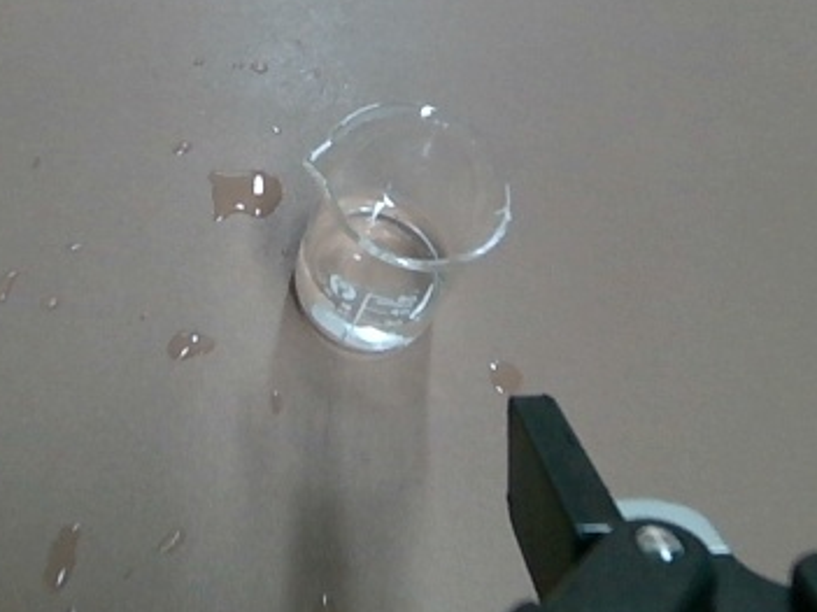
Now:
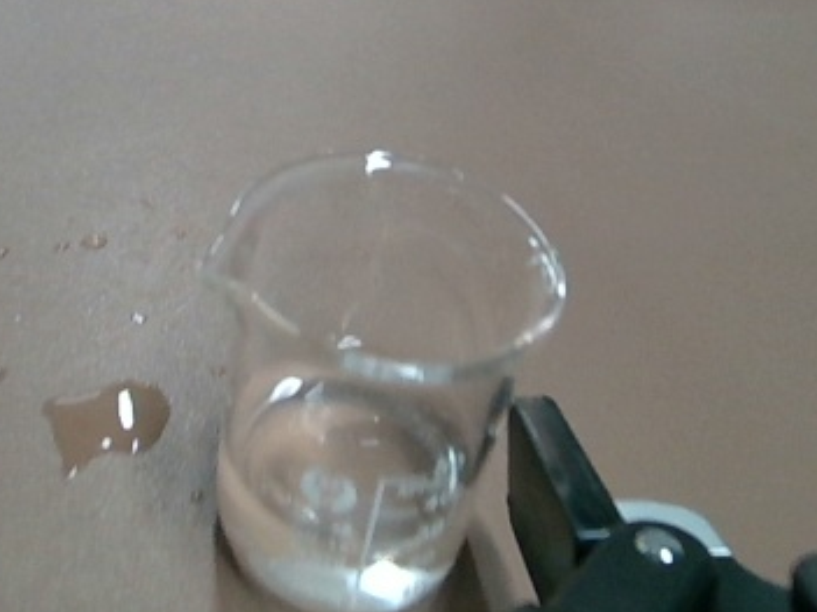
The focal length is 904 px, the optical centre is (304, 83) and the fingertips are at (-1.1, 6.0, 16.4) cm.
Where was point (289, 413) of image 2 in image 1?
[342, 234]
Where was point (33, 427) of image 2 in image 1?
[202, 184]
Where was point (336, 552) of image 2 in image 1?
[341, 314]
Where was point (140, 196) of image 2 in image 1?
[297, 37]
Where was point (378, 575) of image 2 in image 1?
[366, 331]
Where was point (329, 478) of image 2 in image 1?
[344, 282]
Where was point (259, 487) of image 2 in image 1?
[313, 268]
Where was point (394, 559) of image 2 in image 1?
[377, 327]
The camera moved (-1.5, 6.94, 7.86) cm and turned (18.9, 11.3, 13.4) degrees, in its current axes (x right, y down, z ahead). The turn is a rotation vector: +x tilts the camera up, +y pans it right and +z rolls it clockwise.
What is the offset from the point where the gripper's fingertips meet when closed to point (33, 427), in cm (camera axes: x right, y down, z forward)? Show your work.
Same point in image 1: (202, 184)
Lens distortion: small
Corrected for the turn = (202, 184) rotated by (-18.9, -11.3, -13.4) degrees = (63, 568)
Disparity in y = 568 - 427 = 141 px
Pixels from centre = 568 - 83 = 485 px
Depth = (focal length * move down - pixels from centre * move ahead) / disparity = (904 * 6.94 - 485 * 7.86) / 141 = (6273.76 - 3812.1) / 141 = 2461.66 / 141 = 17.5 cm
Right of the camera = (x - centre x) * depth / focal length = (33 - 304) * 17.5 / 904 = -5.2 cm
Down from the camera = (y - centre y) * depth / focal length = (427 - 83) * 17.5 / 904 = 6.7 cm
From the fingertips = (right, down, depth) - fingertips = (-5.2, 6.7, 17.5) - (-1.1, 6.0, 16.4) = (-4.1, 0.7, 1.1) cm
Would the fingertips close on that exact spot? maybe
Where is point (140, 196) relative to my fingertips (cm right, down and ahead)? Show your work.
Same point in image 1: (297, 37)
Lens distortion: small
Corrected for the turn = (297, 37) rotated by (-18.9, -11.3, -13.4) degrees = (138, 368)
Disparity in y = 368 - 196 = 172 px
Pixels from centre = 368 - 83 = 285 px
Depth = (focal length * move down - pixels from centre * move ahead) / disparity = (904 * 6.94 - 285 * 7.86) / 172 = (6273.76 - 2240.1) / 172 = 4033.66 / 172 = 23.5 cm
Right of the camera = (x - centre x) * depth / focal length = (140 - 304) * 23.5 / 904 = -4.3 cm
Down from the camera = (y - centre y) * depth / focal length = (196 - 83) * 23.5 / 904 = 2.9 cm
From the fingertips = (right, down, depth) - fingertips = (-4.3, 2.9, 23.5) - (-1.1, 6.0, 16.4) = (-3.2, -3.1, 7.1) cm
Would the fingertips close on that exact spot? no
